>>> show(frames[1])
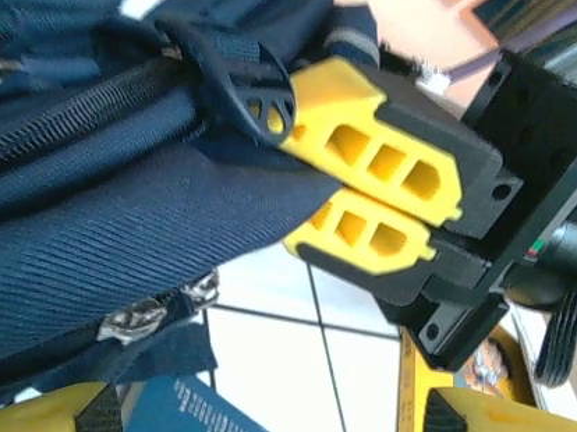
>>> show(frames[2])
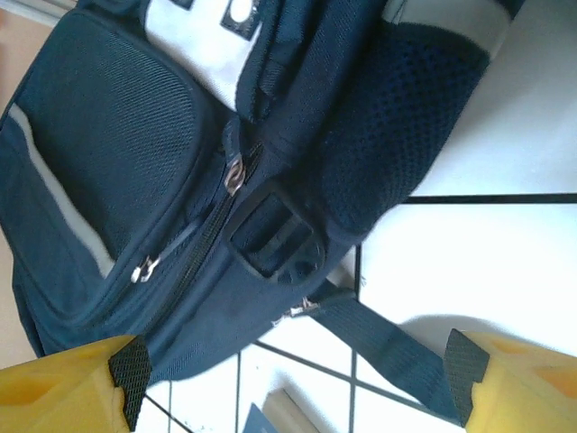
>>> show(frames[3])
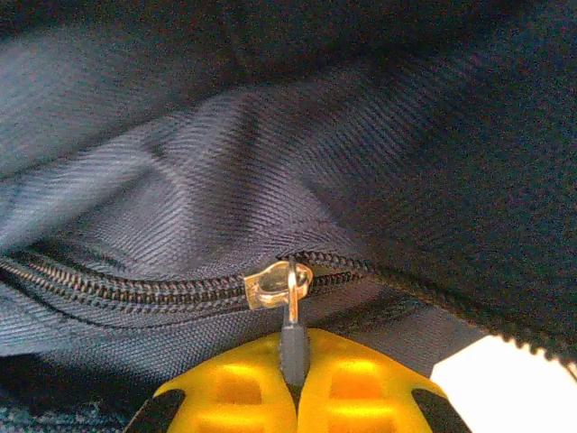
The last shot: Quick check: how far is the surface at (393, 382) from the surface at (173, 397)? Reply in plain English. In the real scene, the surface at (393, 382) and the surface at (173, 397) are separated by 3.9 centimeters, point to point.
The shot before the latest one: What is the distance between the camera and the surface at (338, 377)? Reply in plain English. Relative to the camera, the surface at (338, 377) sits at a depth of 20.3 centimeters.
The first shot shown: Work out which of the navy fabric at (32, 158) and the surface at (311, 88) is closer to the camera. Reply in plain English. Of the navy fabric at (32, 158) and the surface at (311, 88), the one in front from the camera's view is the navy fabric at (32, 158).
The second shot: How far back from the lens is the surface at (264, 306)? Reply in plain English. The estimated depth of the surface at (264, 306) from the camera is 15.2 centimeters.
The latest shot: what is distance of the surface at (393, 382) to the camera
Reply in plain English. The surface at (393, 382) appears at a camera distance of 6.5 centimeters.
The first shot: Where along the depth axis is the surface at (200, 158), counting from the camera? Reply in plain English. The z-distance from the camera to the surface at (200, 158) is 11.0 centimeters.
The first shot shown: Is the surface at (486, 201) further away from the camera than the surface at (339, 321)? nope
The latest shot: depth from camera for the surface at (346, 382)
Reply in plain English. Seen from the camera, the surface at (346, 382) lies at a depth of 7.1 centimeters.
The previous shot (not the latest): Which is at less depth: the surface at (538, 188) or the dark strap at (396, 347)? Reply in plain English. For the surface at (538, 188) versus the dark strap at (396, 347), closer to the camera is the surface at (538, 188).
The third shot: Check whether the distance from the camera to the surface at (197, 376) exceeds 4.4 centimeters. yep
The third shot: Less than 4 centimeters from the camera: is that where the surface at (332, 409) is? nope
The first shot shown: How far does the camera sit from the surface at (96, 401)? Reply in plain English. Along the camera's viewing axis, the surface at (96, 401) is 8.3 centimeters out.
